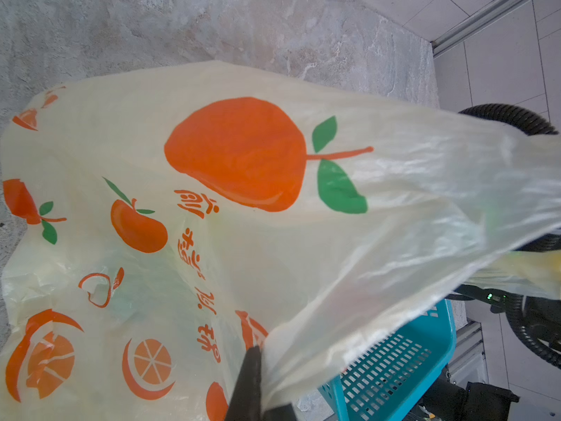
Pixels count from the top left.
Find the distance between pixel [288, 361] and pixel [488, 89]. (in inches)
32.0 inches
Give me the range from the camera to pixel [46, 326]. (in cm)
18.5 centimetres
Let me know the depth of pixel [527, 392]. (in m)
0.632 metres
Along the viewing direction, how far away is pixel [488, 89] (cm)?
63.0 centimetres
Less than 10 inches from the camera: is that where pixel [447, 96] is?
Nope
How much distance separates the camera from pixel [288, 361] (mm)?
74 millimetres
